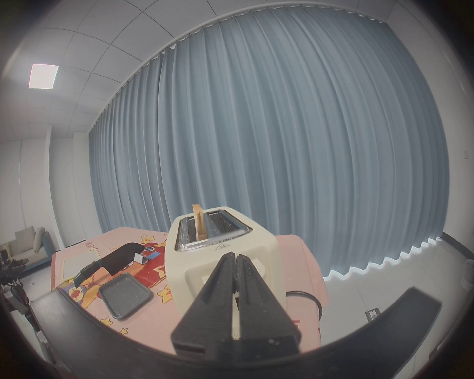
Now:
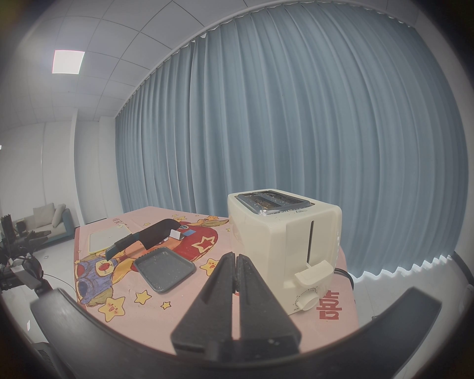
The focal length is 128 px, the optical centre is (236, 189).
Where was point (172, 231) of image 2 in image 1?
[135, 255]
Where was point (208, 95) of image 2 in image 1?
[176, 106]
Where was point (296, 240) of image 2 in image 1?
hidden
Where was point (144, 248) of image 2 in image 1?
[109, 274]
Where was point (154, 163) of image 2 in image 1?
[127, 180]
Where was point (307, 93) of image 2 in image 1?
[273, 98]
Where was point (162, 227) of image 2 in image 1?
[126, 251]
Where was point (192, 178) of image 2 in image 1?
[164, 193]
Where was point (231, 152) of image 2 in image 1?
[201, 164]
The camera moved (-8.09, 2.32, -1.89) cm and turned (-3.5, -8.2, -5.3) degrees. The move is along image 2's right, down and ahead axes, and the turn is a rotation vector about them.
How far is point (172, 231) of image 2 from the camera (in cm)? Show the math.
Same point in image 1: (135, 255)
Lens distortion: too large to triangulate
Estimated depth: about 41.5 cm
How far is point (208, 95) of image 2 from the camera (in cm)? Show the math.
Same point in image 1: (176, 106)
Lens distortion: too large to triangulate
Estimated depth: about 106.1 cm
